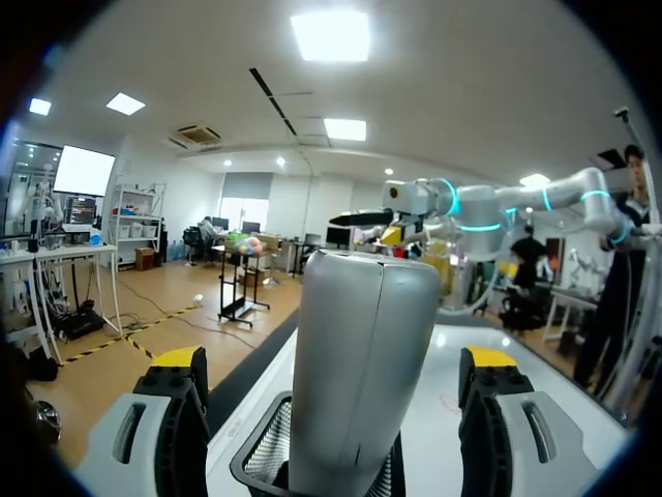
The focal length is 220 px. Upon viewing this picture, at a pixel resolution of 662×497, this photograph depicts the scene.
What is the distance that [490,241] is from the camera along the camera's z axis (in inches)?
16.18

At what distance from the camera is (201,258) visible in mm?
4447

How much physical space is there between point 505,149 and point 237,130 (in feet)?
14.048

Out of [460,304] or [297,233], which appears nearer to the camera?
[460,304]

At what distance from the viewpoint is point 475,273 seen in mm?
2017

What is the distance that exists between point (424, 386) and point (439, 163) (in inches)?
160.98

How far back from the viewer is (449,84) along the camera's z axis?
4.692 ft

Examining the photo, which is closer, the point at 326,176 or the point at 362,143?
the point at 362,143

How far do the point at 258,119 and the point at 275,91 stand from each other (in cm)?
84.2

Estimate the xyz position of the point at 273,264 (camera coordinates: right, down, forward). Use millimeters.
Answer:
(-1386, 177, 4724)

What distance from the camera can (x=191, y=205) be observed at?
4.321 metres

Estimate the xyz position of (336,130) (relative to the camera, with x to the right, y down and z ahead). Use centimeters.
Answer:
(0.7, -189.0, 291.7)

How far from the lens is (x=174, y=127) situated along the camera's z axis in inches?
98.74

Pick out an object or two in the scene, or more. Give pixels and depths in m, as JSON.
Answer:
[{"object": "probe", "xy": [357, 373], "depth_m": 0.055}]

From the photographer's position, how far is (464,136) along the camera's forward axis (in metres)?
2.304

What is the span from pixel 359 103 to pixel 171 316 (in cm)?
317.8

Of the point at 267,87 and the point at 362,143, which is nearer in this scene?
the point at 267,87

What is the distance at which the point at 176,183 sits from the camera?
3.759 m
